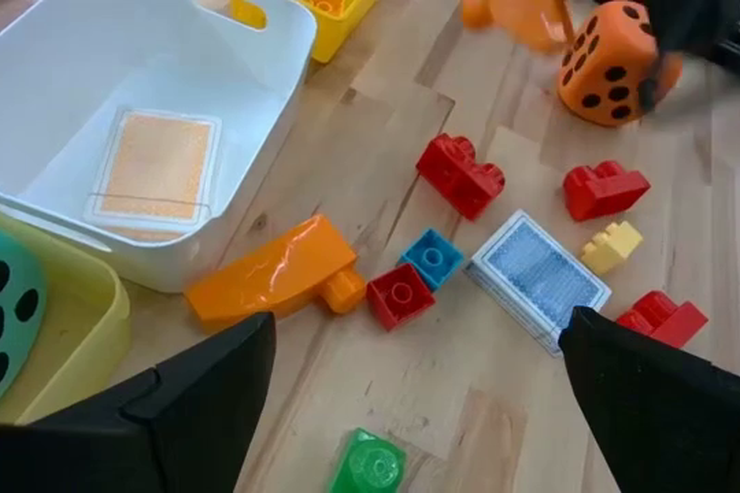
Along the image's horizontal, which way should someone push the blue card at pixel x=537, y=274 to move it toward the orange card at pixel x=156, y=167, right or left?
left

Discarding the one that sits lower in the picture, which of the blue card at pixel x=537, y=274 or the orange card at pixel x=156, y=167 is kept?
the orange card

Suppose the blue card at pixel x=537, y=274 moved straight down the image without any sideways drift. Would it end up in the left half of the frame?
no

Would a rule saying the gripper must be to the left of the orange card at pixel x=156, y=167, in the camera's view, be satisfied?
no

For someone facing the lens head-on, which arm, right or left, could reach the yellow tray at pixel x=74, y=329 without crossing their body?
right

